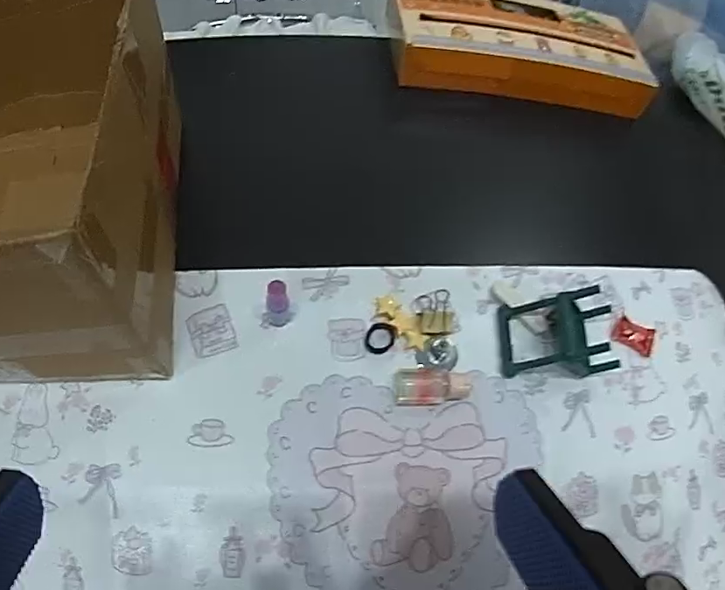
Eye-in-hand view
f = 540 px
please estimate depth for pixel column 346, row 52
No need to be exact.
~0.61 m

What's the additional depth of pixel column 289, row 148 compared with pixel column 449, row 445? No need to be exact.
~0.11 m

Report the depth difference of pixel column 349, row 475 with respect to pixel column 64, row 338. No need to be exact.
~0.09 m

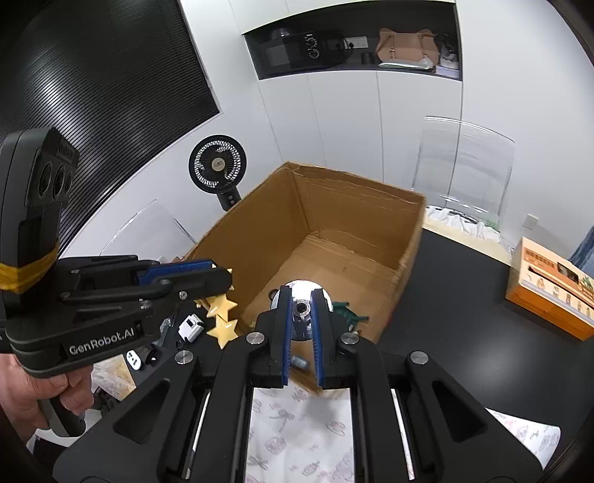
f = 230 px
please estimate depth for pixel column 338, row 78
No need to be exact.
~1.01 m

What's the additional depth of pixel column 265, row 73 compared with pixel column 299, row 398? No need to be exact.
~0.94 m

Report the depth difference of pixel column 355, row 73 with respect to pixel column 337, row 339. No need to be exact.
~0.85 m

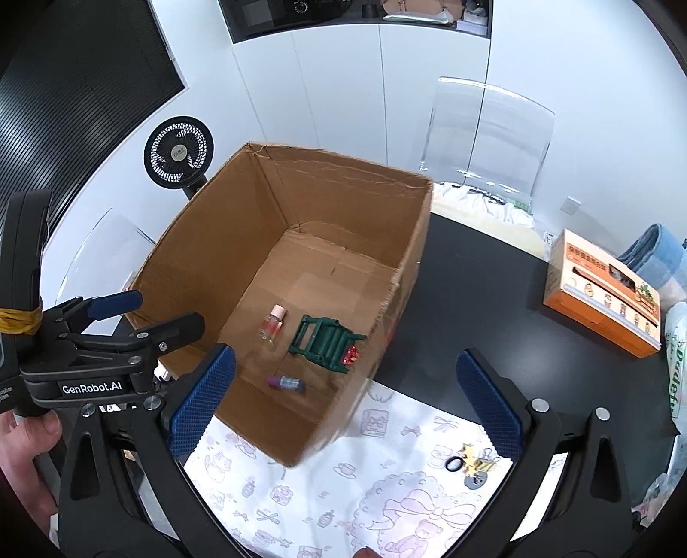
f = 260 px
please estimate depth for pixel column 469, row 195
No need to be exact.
~0.86 m

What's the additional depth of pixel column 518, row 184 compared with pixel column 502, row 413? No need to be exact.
~0.74 m

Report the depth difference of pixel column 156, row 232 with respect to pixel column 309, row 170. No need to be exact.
~0.80 m

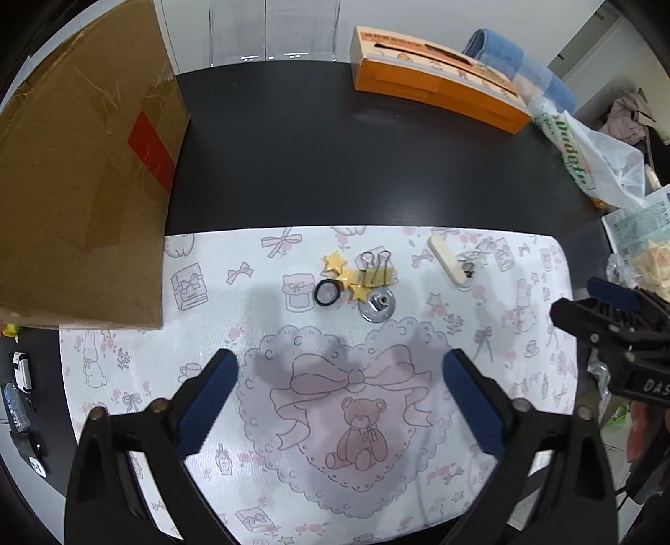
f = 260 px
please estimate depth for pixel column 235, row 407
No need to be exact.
~0.21 m

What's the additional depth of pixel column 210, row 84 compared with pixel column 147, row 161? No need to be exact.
~0.11 m

